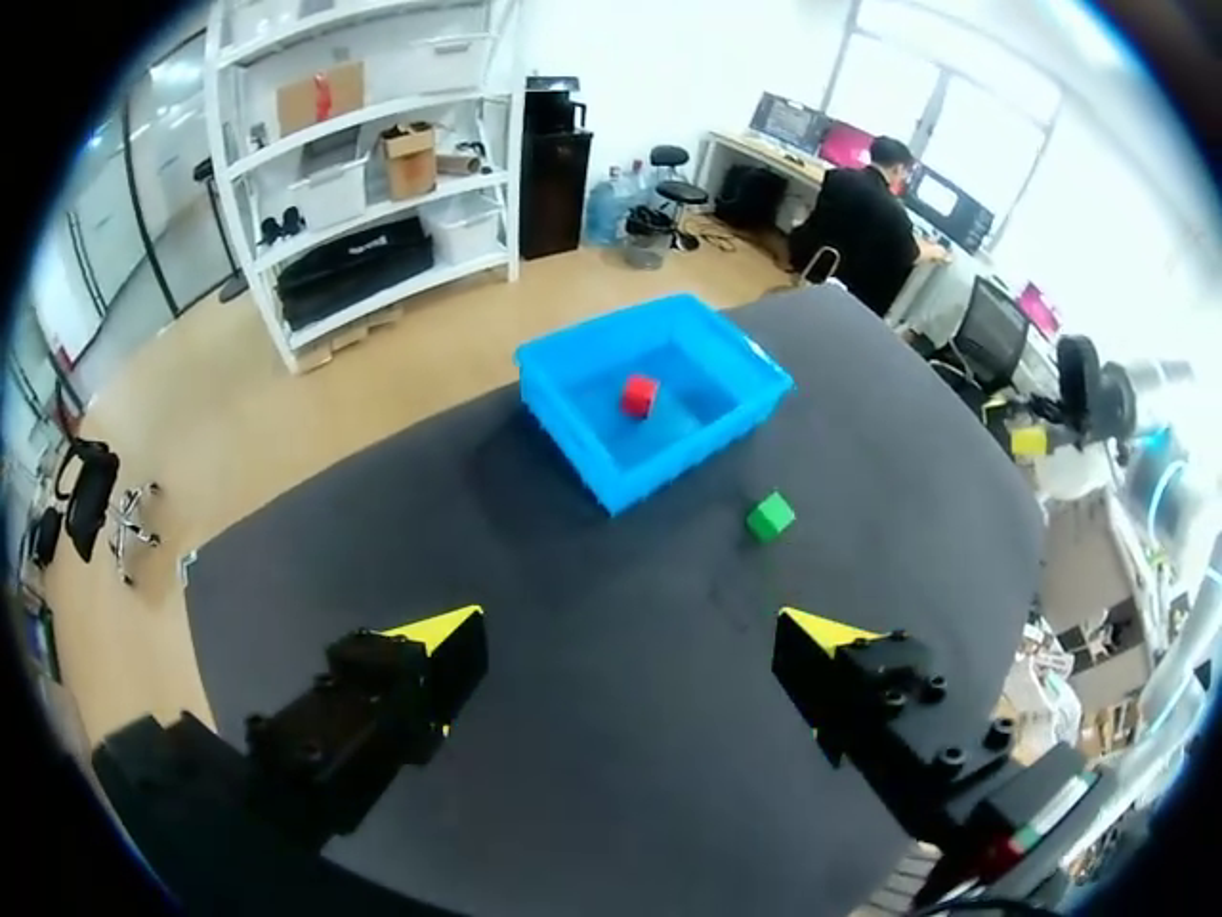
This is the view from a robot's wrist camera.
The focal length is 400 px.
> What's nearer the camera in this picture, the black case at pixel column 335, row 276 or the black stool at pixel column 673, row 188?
The black case
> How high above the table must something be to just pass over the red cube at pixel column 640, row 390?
4 cm
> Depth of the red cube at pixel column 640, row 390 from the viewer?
39 cm
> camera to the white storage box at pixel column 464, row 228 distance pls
135 cm
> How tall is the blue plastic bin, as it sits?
7 cm
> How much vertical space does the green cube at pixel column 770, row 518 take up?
3 cm
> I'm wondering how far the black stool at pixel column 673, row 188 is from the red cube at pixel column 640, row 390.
212 cm
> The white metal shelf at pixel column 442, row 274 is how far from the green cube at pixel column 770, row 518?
170 cm
